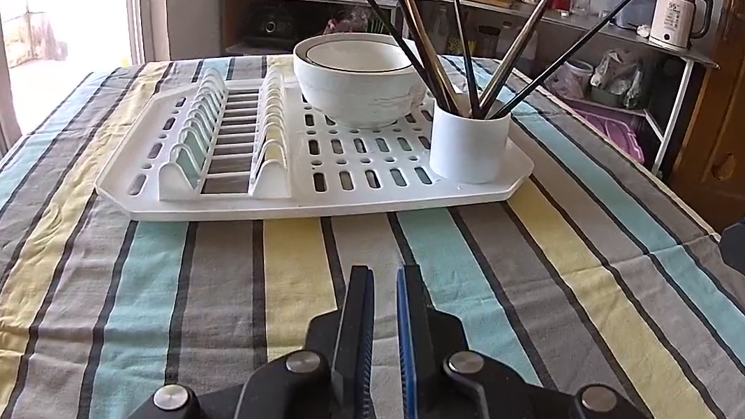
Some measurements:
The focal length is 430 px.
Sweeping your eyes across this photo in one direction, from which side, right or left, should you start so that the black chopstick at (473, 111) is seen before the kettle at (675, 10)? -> left
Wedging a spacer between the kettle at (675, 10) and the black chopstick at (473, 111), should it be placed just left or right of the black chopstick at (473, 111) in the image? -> right
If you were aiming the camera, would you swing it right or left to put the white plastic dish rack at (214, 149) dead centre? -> left
